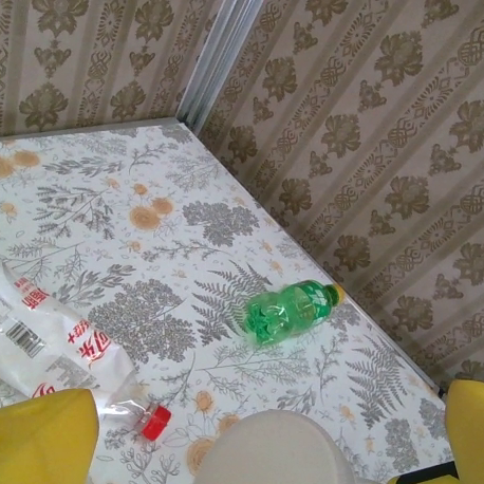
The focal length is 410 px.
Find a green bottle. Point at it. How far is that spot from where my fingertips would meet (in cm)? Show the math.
Where the fingertips would meet: at (268, 404), depth ≈ 9.4 cm
Green bottle: at (283, 314), depth ≈ 48.1 cm
Forward = object depth − fingertip depth = 48.1 − 9.4 = 38.7 cm
Right of the fingertips ≈ 2.5 cm
Down from the fingertips ≈ 3.6 cm
Straight-line distance = √(forward² + right² + down²) = √(38.7² + 2.5² + 3.6²) = 38.9 cm
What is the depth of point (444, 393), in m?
0.656
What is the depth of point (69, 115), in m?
0.594
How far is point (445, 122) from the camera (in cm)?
55.4
